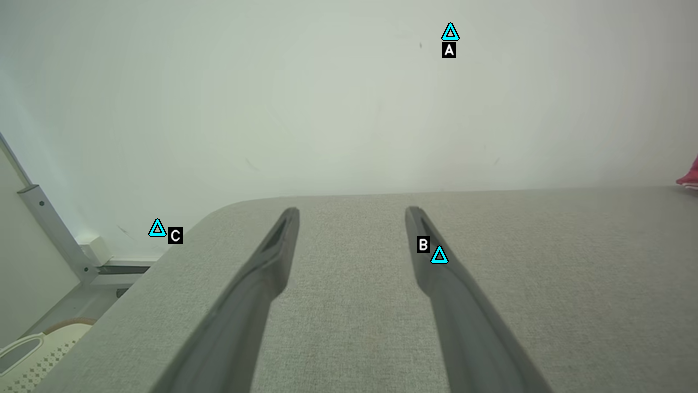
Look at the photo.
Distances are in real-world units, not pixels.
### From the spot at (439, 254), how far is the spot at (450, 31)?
22.6 inches

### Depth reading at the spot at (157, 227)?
30.3 inches

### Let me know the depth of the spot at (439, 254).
3.2 inches

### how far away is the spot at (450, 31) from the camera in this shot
19.8 inches

